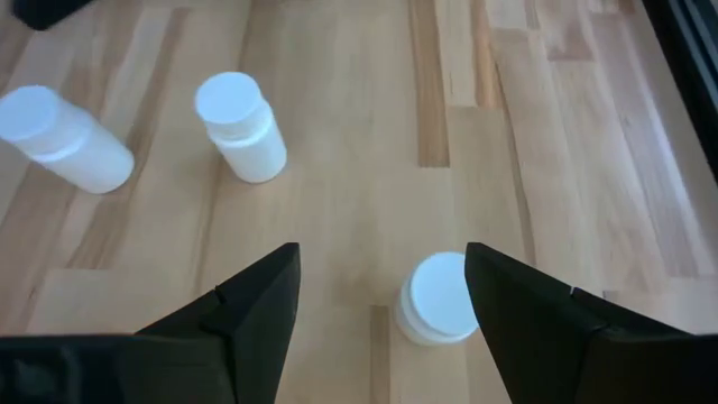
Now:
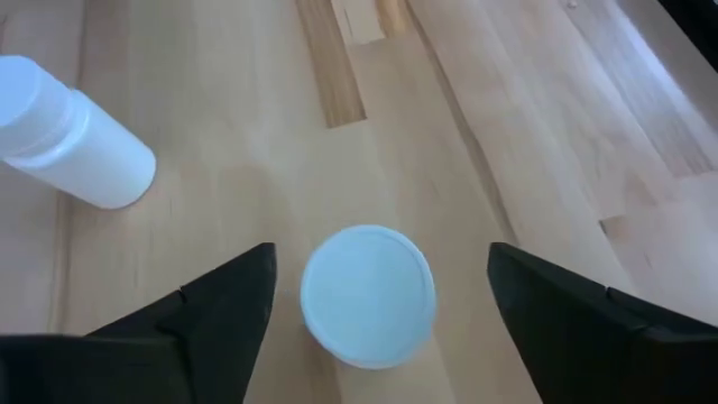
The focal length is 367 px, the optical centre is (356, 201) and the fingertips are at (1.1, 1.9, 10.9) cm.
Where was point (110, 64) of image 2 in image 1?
[262, 69]
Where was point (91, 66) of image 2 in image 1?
[247, 66]
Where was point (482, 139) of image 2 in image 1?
[532, 210]
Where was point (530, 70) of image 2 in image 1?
[581, 164]
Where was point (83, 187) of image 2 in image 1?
[243, 165]
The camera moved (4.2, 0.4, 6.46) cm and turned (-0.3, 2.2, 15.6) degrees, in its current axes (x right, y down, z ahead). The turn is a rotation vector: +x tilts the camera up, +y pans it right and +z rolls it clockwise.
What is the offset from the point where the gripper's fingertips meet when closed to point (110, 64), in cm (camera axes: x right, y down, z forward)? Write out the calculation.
Match in image 1: (262, 69)
Lens distortion: small
With the camera's turn undone = (262, 69) rotated by (0.3, -2.2, -15.6) degrees = (214, 98)
Shift in x = 214 - 110 = 104 px
Pixels from centre = 214 - 356 = -142 px
Depth = (focal length · move right - pixels from centre · move ahead) / shift = (367 · 4.2 - (-142) · 6.46) / 104 = (1541.4 - (-917.32)) / 104 = 2458.72 / 104 = 23.6 cm
Right of the camera ≈ -16.0 cm
Down from the camera ≈ -9.0 cm
From the fingertips = (right, down, depth) - fingertips = (-16.0, -9.0, 23.6) - (1.1, 1.9, 10.9) = (-17.1, -10.9, 12.7) cm
Between the fingers? no
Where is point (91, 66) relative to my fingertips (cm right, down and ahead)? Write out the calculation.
Match in image 1: (247, 66)
Lens distortion: small
With the camera's turn undone = (247, 66) rotated by (0.3, -2.2, -15.6) degrees = (198, 99)
Shift in x = 198 - 91 = 107 px
Pixels from centre = 198 - 356 = -158 px
Depth = (focal length · move right - pixels from centre · move ahead) / shift = (367 · 4.2 - (-158) · 6.46) / 107 = (1541.4 - (-1020.68)) / 107 = 2562.08 / 107 = 23.9 cm
Right of the camera ≈ -17.5 cm
Down from the camera ≈ -8.9 cm
From the fingertips = (right, down, depth) - fingertips = (-17.5, -8.9, 23.9) - (1.1, 1.9, 10.9) = (-18.6, -10.8, 13.0) cm
Between the fingers? no
